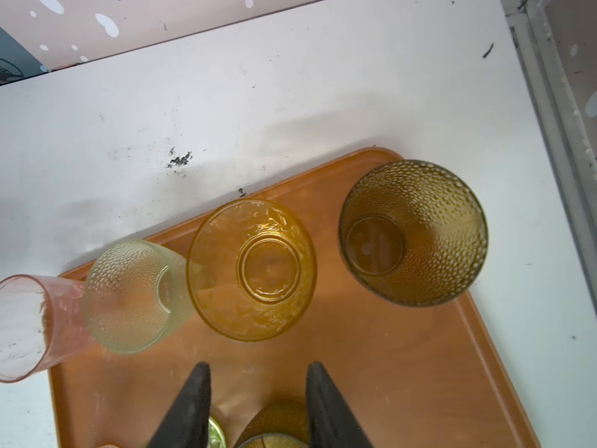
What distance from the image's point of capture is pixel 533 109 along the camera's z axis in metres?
0.280

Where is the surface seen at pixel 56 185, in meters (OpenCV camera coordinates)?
(-0.278, -0.041, 0.296)

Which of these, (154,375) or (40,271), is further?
(40,271)

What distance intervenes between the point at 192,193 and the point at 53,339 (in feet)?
0.527

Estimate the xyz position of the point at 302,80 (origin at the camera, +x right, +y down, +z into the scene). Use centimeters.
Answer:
(0.3, -13.9, 29.6)

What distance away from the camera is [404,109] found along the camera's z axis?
0.939 feet

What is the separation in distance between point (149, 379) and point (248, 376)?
0.096m

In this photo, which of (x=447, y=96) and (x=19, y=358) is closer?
(x=19, y=358)

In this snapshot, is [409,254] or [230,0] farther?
[230,0]

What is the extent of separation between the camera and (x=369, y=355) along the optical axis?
0.257 metres

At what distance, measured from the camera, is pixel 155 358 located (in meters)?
0.263

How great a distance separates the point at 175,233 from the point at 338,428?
24.6cm

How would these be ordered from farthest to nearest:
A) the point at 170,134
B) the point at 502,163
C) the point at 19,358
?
1. the point at 170,134
2. the point at 502,163
3. the point at 19,358

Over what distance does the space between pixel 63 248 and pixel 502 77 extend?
0.466m

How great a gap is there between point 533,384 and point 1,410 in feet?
1.603

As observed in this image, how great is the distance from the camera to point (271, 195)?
0.277 metres

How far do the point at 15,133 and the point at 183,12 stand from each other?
25.1cm

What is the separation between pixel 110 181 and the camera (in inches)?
11.54

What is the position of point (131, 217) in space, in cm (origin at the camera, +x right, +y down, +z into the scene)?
(-17.9, -0.6, 28.7)

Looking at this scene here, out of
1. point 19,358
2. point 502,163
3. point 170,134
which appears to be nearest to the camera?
point 19,358

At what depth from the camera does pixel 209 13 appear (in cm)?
31.1

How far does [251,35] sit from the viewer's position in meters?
0.307

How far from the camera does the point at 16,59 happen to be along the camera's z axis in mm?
310
